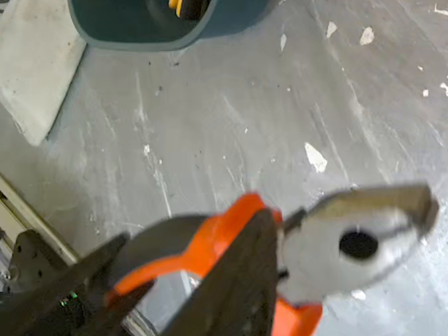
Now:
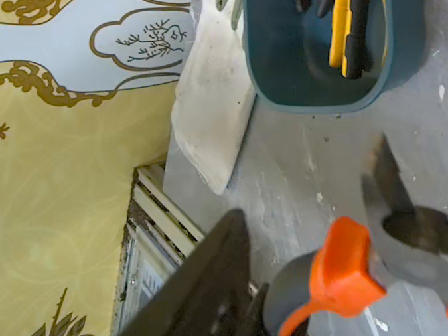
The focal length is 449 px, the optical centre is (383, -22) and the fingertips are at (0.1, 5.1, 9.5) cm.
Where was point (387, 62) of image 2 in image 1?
[215, 1]
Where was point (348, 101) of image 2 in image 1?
[171, 39]
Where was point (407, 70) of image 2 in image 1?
[250, 17]
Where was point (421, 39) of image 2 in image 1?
out of view
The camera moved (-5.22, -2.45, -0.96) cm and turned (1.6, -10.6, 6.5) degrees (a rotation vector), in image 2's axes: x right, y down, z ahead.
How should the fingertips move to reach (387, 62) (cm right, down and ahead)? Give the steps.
Same point in image 1: (215, 1)
Lens distortion: small
Corrected for the turn = (215, 1) rotated by (-1.6, 10.6, -6.5) degrees = (308, 26)
Disparity in x = 308 − 387 = -79 px
Pixels from centre = 308 − 383 = -75 px
Depth = (focal length × move right − pixels from centre × move ahead) ÷ disparity = (449 × (-5.22) − (-75) × (-0.96)) ÷ (-79) = (-2343.78 − 72) ÷ (-79) = -2415.78 ÷ (-79) = 30.6 cm
Right of the camera ≈ 0.3 cm
Down from the camera ≈ 5.3 cm
From the fingertips = (right, down, depth) − fingertips = (0.3, 5.3, 30.6) − (0.1, 5.1, 9.5) = (0.2, 0.2, 21.1) cm
Between the fingers? no
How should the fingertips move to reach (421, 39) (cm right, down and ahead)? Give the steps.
Same point in image 1: out of view, so can't triangulate
Estimated depth ≈ 35.5 cm
Right of the camera ≈ 3.0 cm
Down from the camera ≈ 4.5 cm
From the fingertips = (right, down, depth) − fingertips = (3.0, 4.5, 35.5) − (0.1, 5.1, 9.5) = (2.9, -0.6, 26.0) cm
Between the fingers? no
